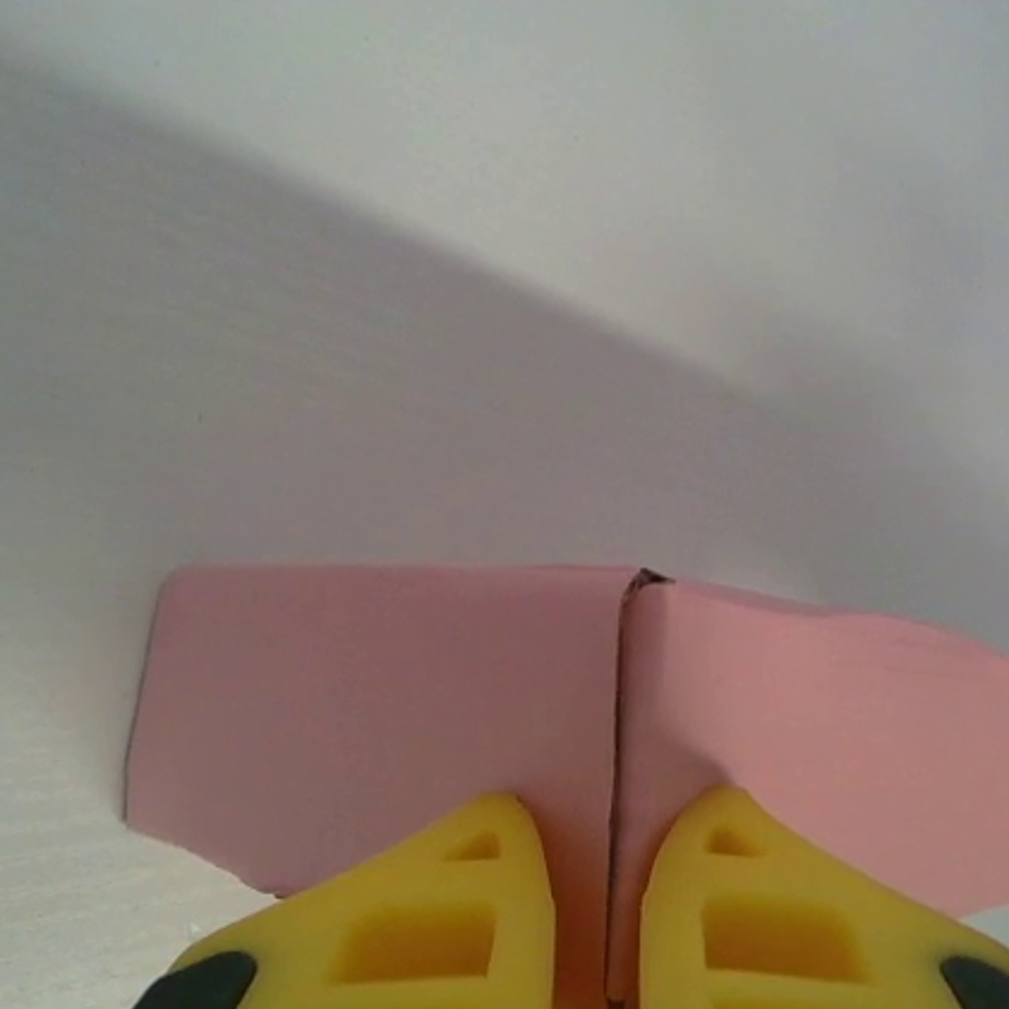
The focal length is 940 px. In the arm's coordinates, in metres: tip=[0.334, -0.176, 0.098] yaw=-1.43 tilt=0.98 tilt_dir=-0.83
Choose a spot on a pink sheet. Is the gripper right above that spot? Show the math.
Pink sheet: pixel (329, 708)
Where the gripper would land: (173, 731)
Gap right in the picture ~ -0.006 m, after correcting for the viewing angle (in raw pixels, the point is right of the landing spot)
Gap up in the picture ~ 0.011 m
Picture right, in the arm's axes = (cos(yaw), sin(yaw)) = (cos(-1.43), sin(-1.43)) = (0.140, -0.990)
Picture up, in the arm's axes = (-sin(yaw), cos(yaw)) = (0.990, 0.140)
Move = gap right * picture right + gap up * picture up = -0.006 * (0.140, -0.990) + 0.011 * (0.990, 0.140) = (0.010, 0.007) m
New position = tip + move = (0.334, -0.176) + (0.010, 0.007) = (0.344, -0.169) m
Length of the move = sqrt(0.010**2 + 0.007**2) = 0.012 m
Lined up (within 0.02 m)? 0.012 < 0.02, so yes
